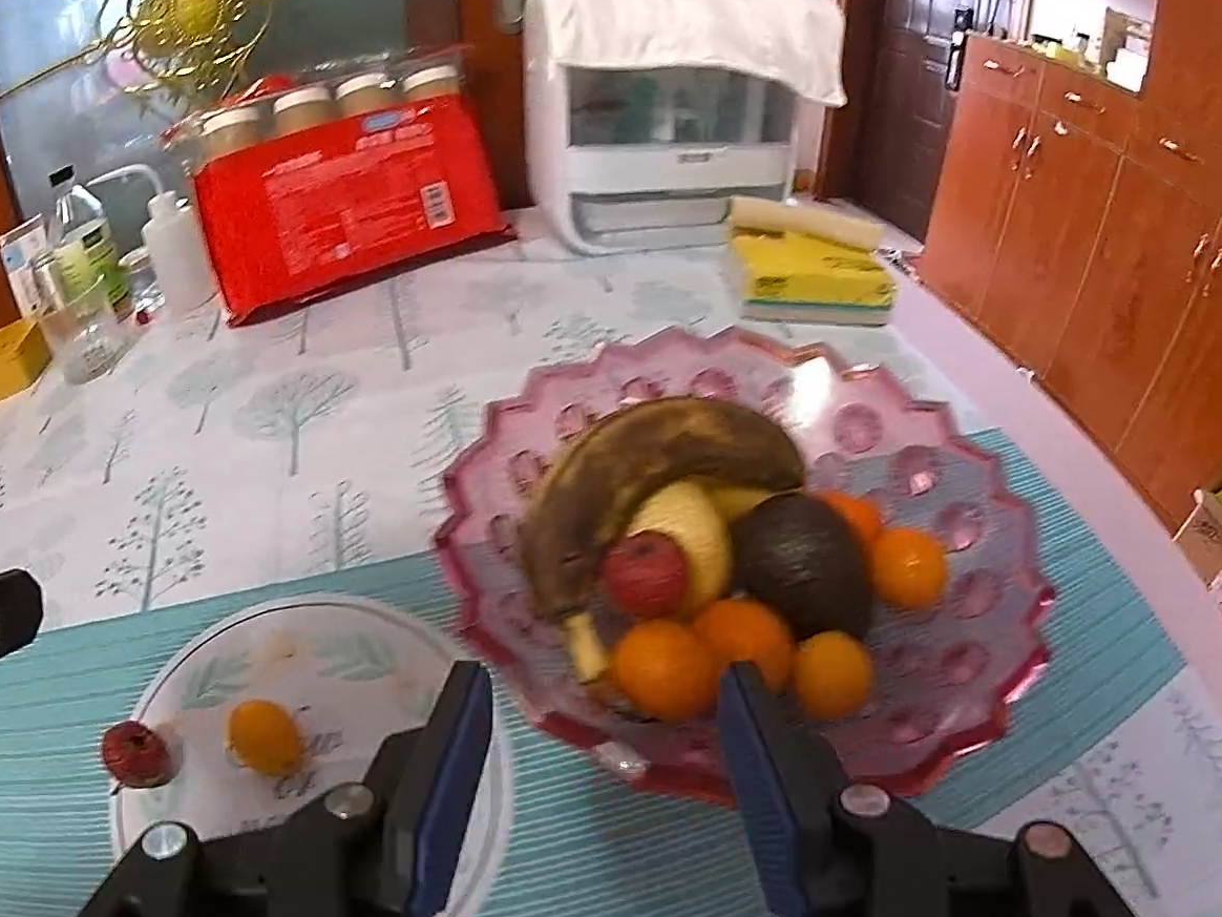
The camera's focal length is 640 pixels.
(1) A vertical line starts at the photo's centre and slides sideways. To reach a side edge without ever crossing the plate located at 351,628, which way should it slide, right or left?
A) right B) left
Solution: A)
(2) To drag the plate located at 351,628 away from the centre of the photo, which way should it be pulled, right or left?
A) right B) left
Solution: B)
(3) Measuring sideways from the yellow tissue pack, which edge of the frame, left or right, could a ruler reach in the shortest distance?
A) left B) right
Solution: B)
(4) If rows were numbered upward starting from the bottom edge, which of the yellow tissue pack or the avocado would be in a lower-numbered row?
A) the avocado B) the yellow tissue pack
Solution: A)
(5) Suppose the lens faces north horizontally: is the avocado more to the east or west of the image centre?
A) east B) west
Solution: A)
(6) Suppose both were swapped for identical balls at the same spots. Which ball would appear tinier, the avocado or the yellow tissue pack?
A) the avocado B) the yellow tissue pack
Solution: B)
